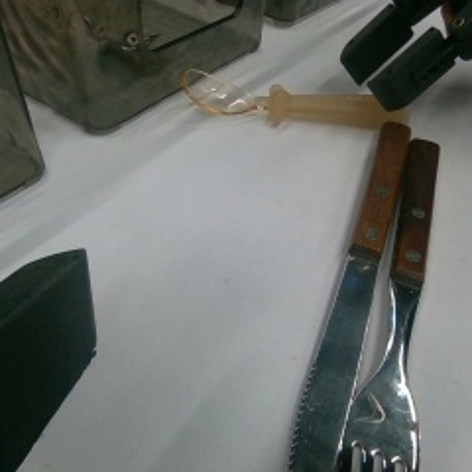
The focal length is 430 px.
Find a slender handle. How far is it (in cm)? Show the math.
Pixel: (378, 211)
Edges: (368, 186), (399, 194)
Size in pixels = sqrt((399 - 368)^2 + (194 - 186)^2) = 32 px
Actual size: about 1.5 cm
Depth = focal length * actual size / size in pixels = 430 * 1.5 / 32 = 20.2 cm
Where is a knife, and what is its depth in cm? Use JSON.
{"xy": [331, 378], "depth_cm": 14.0}
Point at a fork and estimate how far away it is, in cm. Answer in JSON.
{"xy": [380, 439], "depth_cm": 13.0}
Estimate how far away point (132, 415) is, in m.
0.130
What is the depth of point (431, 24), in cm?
36.0
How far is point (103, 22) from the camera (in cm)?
18.3
